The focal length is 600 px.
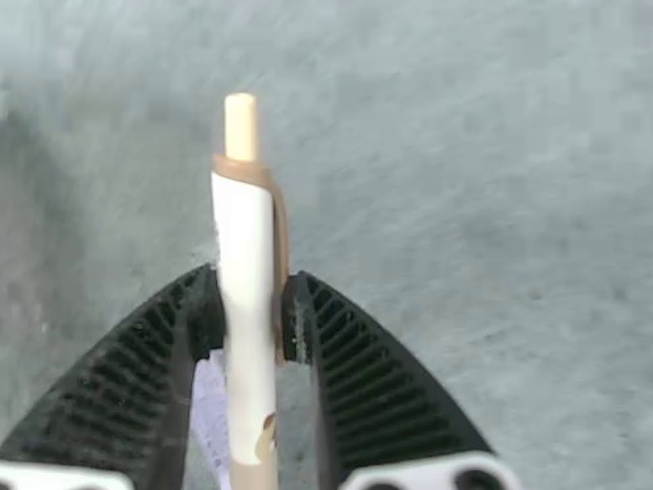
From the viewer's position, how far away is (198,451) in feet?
0.653

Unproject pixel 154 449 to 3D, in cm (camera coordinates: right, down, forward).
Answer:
(-2.4, 2.9, 8.5)

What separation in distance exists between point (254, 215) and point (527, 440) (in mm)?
127

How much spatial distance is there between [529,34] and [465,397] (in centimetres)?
11.4

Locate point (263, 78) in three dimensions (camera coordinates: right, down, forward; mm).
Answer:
(-20, -53, 185)

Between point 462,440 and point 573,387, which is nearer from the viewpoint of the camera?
point 462,440

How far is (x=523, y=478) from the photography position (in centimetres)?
19.9

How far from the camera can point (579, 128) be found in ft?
0.612

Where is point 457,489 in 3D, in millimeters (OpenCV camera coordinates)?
(16, 31, 79)

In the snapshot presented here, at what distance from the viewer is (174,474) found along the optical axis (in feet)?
0.305

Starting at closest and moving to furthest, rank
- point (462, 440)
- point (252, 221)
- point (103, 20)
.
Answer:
1. point (462, 440)
2. point (252, 221)
3. point (103, 20)

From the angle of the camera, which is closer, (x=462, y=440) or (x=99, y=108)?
(x=462, y=440)

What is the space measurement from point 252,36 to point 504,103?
0.081 meters

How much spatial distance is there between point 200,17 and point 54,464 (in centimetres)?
14.4

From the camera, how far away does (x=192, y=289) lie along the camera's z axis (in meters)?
0.127

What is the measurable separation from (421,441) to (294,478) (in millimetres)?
123

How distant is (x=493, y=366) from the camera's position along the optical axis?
0.195 meters

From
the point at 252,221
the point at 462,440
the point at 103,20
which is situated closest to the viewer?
the point at 462,440

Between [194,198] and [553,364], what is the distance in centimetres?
12.5

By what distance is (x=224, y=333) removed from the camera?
0.132m

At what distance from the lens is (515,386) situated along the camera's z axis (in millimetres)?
196

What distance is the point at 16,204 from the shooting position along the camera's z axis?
18.9 centimetres

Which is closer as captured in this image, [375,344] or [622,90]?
[375,344]
